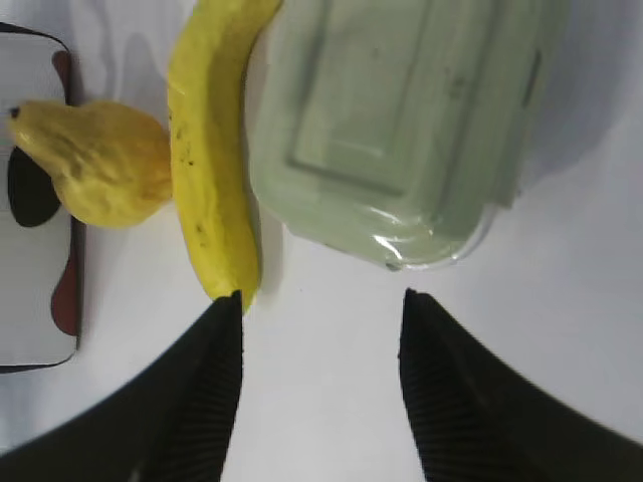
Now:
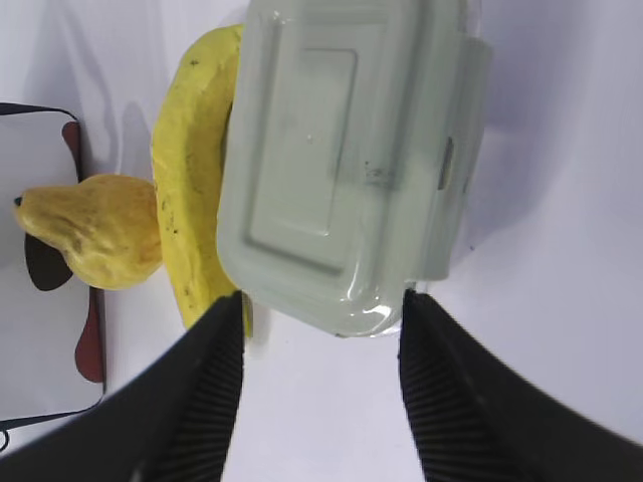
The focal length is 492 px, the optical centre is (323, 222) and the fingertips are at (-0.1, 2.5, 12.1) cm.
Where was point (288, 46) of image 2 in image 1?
out of view
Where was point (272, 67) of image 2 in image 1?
out of view
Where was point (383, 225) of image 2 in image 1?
[459, 141]
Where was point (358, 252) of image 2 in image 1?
[427, 171]
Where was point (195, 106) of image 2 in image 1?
[223, 30]
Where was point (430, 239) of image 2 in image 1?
[507, 160]
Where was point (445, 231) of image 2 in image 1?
[519, 156]
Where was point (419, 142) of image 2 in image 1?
[507, 53]
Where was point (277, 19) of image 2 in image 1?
out of view
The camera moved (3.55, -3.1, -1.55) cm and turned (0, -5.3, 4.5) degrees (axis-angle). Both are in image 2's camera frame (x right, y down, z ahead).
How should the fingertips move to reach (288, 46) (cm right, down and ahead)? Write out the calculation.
Match in image 1: out of view, so can't triangulate
Depth by eye ≈ 19.5 cm
Right of the camera = (x - centre x) · depth / focal length = (288 - 323) · 19.5 / 492 = -1.4 cm
Down from the camera = (y - centre y) · depth / focal length = (46 - 222) · 19.5 / 492 = -7.0 cm
Offset = (right, down, depth) - fingertips = (-1.4, -7.0, 19.5) - (-0.1, 2.5, 12.1) = (-1.3, -9.5, 7.4) cm
Is that point where the fingertips would close? no
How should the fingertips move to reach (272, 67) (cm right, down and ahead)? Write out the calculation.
Match in image 1: out of view, so can't triangulate
Depth by eye ≈ 20.0 cm
Right of the camera = (x - centre x) · depth / focal length = (272 - 323) · 20.0 / 492 = -2.1 cm
Down from the camera = (y - centre y) · depth / focal length = (67 - 222) · 20.0 / 492 = -6.3 cm
Offset = (right, down, depth) - fingertips = (-2.1, -6.3, 20.0) - (-0.1, 2.5, 12.1) = (-2.0, -8.8, 7.9) cm
Is that point where the fingertips would close? no
